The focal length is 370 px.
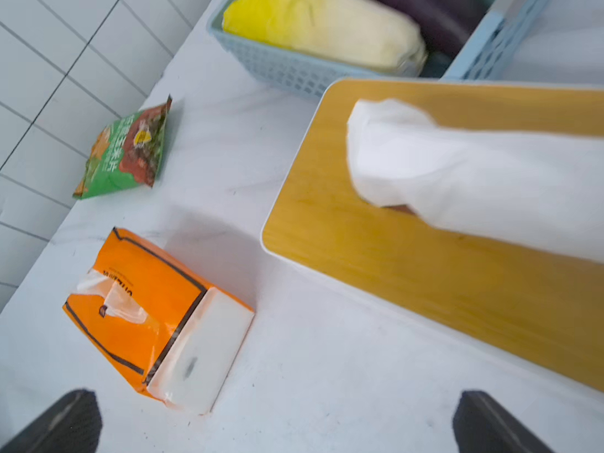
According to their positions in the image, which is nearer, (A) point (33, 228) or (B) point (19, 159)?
(B) point (19, 159)

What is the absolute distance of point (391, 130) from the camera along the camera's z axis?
0.153 metres

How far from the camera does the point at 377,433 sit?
0.262 meters

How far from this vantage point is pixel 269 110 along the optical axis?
0.430 m

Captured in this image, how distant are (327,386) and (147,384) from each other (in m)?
0.132

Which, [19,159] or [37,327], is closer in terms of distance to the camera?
[37,327]

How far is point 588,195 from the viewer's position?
128 millimetres

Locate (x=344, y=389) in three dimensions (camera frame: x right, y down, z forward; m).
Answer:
(0.029, 0.109, 0.281)

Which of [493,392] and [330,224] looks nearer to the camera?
[330,224]

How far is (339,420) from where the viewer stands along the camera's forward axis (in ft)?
0.904

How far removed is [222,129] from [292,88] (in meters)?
0.106

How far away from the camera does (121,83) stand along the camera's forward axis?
58.5 cm

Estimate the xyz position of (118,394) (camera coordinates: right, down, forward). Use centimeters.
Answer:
(-18.5, 15.5, 37.0)

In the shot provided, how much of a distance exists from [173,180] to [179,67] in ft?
0.690

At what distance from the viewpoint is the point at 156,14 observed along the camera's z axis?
58.6 centimetres

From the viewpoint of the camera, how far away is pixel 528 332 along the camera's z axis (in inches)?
6.45

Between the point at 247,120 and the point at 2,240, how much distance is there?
42.3cm

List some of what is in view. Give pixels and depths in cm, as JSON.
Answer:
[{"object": "orange tissue pack", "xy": [134, 310], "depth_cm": 28.4}]
